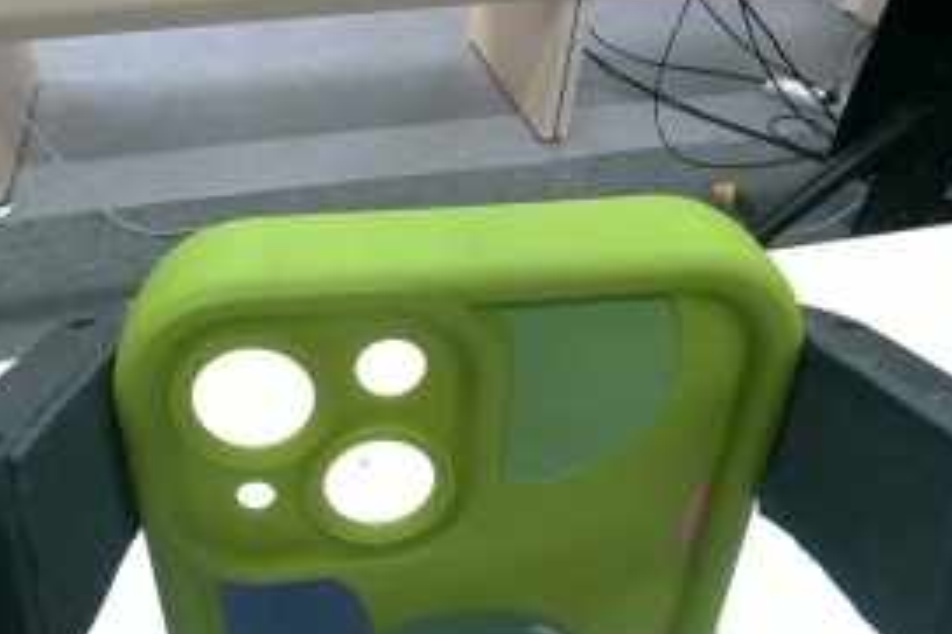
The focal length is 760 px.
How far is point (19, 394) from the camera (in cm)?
7.4
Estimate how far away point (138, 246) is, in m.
1.440
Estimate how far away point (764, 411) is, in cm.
8.6
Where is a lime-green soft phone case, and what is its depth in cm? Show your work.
Location: (453, 397)
Opposite edges: (127, 451), (768, 451)
Size in the image = 768 - 127 = 641 px
True size ~ 7.3 cm
Distance from the camera = focal length * true size / size in the image = 760 * 7.3 / 641 = 8.7 cm
